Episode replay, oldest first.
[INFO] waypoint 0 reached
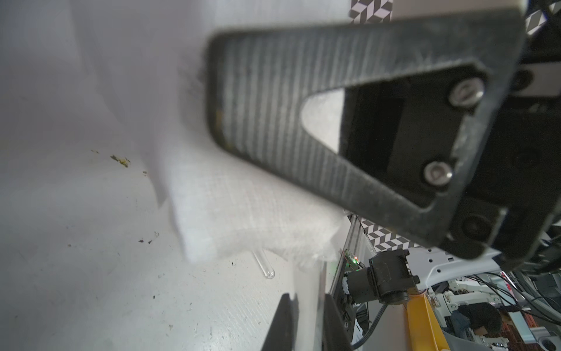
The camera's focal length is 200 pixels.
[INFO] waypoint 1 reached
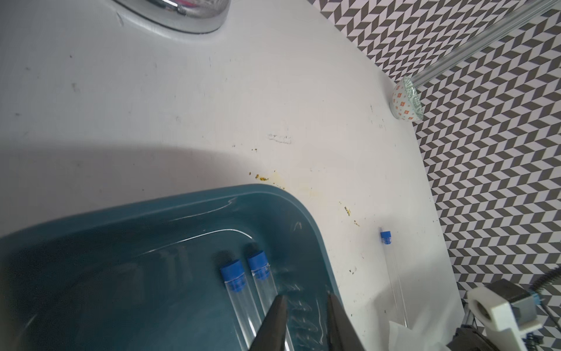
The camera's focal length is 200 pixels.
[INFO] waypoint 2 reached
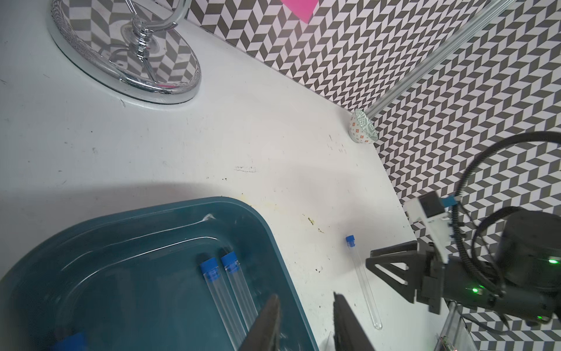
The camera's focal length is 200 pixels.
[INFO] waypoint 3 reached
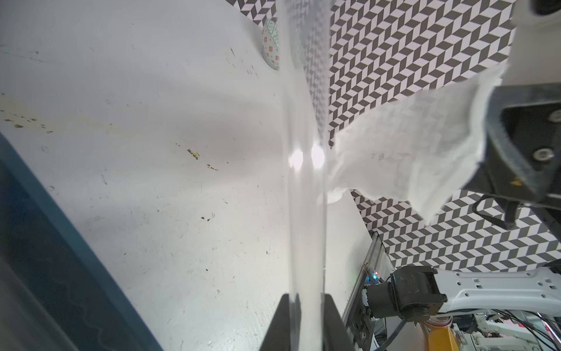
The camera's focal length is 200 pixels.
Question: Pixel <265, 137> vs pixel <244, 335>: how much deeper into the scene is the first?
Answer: Something like 17.9 centimeters.

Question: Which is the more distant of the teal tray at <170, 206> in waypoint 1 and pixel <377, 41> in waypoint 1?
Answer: It would be pixel <377, 41> in waypoint 1.

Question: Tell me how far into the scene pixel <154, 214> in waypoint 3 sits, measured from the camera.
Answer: Maybe 19.0 centimeters.

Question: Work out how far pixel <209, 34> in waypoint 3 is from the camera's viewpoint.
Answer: Estimated at 37.4 centimeters.

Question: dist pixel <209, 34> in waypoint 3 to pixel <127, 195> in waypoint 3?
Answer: Best guess: 34.0 centimeters.

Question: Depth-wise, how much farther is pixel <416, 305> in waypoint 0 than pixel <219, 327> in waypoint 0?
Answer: Around 42.5 centimeters, I think.

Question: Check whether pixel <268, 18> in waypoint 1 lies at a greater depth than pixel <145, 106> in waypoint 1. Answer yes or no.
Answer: yes

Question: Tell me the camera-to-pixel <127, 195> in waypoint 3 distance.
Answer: Roughly 17.9 centimeters from the viewpoint.

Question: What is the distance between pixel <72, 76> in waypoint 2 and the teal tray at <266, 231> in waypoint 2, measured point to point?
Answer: Around 26.4 centimeters, point to point.

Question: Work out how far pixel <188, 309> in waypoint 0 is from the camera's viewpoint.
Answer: It's roughly 19.4 centimeters from the lens.

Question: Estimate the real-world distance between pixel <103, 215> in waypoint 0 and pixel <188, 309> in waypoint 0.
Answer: Somewhere around 11.2 centimeters.

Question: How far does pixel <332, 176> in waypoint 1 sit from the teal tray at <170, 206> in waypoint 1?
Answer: Best guess: 23.5 centimeters.

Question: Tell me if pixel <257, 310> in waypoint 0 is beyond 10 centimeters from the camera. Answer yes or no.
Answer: yes

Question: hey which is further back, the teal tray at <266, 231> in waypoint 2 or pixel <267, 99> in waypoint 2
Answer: The more distant is pixel <267, 99> in waypoint 2.

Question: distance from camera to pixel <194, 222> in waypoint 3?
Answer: Around 21.7 centimeters.

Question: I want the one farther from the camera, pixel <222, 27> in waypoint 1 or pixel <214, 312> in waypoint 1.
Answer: Pixel <222, 27> in waypoint 1 lies farther out.

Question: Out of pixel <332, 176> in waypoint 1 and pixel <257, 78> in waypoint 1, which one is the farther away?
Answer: My answer is pixel <332, 176> in waypoint 1.

